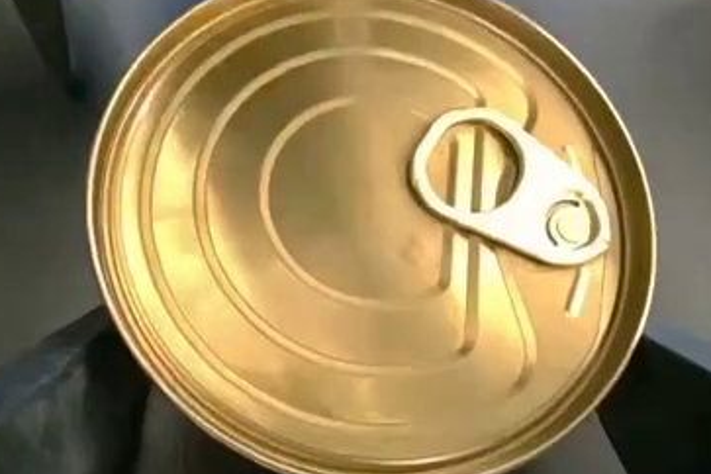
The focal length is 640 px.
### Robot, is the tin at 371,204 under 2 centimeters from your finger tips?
No.

